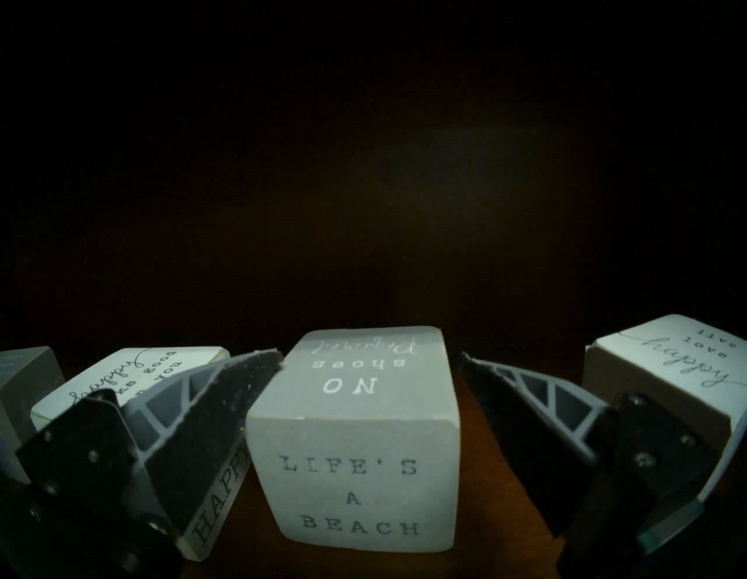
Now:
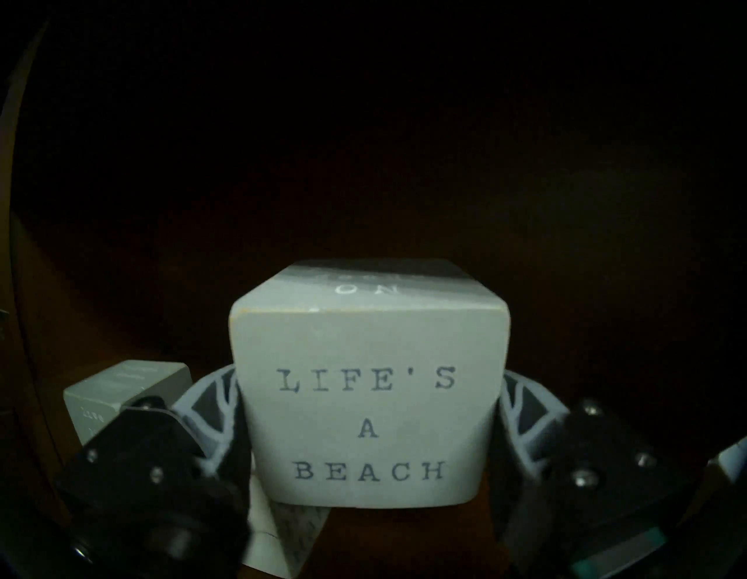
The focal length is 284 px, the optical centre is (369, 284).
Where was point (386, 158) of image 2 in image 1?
[256, 108]
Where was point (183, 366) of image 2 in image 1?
[47, 349]
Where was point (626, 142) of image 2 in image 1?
[481, 101]
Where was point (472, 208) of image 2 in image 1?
[344, 160]
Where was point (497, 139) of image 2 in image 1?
[365, 94]
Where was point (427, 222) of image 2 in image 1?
[301, 174]
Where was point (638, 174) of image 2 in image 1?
[491, 128]
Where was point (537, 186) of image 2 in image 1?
[402, 139]
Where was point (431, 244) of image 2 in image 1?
[307, 196]
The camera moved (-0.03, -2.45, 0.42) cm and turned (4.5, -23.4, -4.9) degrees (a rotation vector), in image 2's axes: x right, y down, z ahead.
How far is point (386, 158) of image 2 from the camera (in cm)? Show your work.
Match in image 1: (256, 108)
Lens distortion: too large to triangulate
Estimated depth ~ 28.1 cm
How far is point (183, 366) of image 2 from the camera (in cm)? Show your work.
Match in image 1: (47, 349)
Lens distortion: too large to triangulate
Estimated depth ~ 22.5 cm
